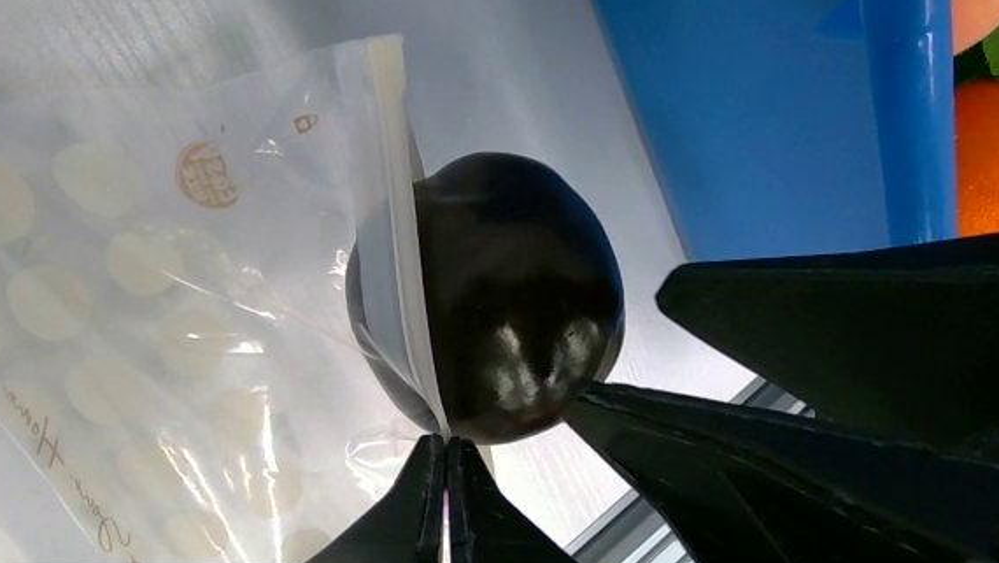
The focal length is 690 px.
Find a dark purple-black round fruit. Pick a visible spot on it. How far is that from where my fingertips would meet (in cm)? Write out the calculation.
Where the fingertips would meet: pixel (451, 454), depth ≈ 14.9 cm
Dark purple-black round fruit: pixel (521, 279), depth ≈ 13.7 cm
Forward = object depth − fingertip depth = 13.7 − 14.9 = -1.2 cm
Right of the fingertips ≈ 1.4 cm
Down from the fingertips ≈ -3.6 cm
Total distance = √(forward² + right² + down²) = √((-1.2)² + 1.4² + (-3.6)²) = 4.0 cm
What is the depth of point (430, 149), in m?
0.222
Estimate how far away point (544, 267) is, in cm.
13.8
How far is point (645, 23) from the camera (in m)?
0.210
